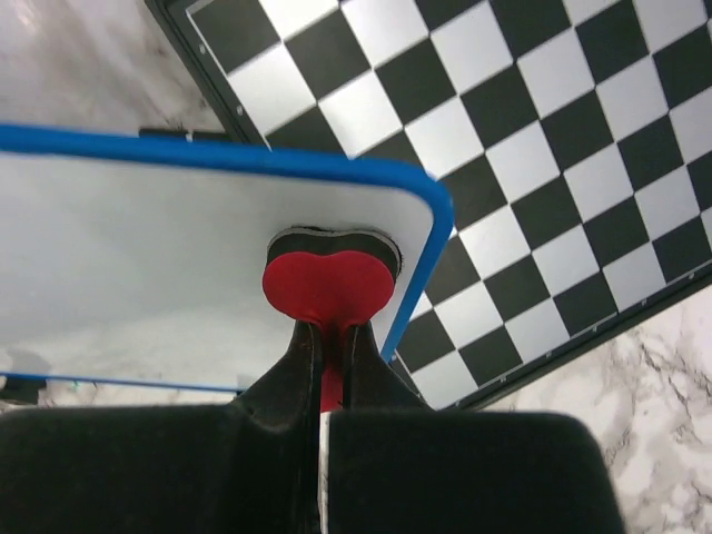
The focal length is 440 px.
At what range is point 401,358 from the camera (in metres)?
0.29

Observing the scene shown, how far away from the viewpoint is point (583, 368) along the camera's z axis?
0.33m

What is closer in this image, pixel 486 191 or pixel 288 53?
pixel 288 53

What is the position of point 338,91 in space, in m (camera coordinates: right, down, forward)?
(-0.011, -0.097, 0.239)

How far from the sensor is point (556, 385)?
331mm

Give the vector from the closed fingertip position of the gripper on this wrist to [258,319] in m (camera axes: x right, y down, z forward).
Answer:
(-0.033, 0.000, 0.022)

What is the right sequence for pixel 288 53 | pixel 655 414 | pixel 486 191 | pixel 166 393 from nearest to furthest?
1. pixel 288 53
2. pixel 486 191
3. pixel 166 393
4. pixel 655 414

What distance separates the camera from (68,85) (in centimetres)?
24.6

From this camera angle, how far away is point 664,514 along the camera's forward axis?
0.38 meters

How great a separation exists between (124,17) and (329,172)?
0.22 meters

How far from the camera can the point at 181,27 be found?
22.5cm

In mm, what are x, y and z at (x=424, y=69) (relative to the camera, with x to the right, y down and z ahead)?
(36, -110, 239)

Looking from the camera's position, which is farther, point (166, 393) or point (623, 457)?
point (623, 457)

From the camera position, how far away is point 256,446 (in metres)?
0.04

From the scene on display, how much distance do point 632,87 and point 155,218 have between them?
27.1 cm

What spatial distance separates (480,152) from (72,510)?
0.26m

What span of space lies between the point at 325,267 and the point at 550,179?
0.20 m

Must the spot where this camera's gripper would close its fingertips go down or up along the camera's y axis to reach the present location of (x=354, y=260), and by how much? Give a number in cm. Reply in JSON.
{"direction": "up", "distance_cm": 2.2}

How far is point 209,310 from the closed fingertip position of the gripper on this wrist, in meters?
0.05

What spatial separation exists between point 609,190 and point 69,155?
0.921ft

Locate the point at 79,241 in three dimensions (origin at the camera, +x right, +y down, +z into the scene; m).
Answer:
(-0.076, -0.007, 0.118)

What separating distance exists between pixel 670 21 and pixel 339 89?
0.19 m

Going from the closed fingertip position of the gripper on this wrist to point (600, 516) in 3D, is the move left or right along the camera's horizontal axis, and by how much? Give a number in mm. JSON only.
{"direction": "right", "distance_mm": 23}

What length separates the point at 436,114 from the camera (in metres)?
0.25

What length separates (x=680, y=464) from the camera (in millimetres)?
364

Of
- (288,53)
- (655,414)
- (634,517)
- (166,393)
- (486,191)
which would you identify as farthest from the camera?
(634,517)

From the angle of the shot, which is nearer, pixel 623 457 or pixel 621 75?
pixel 621 75
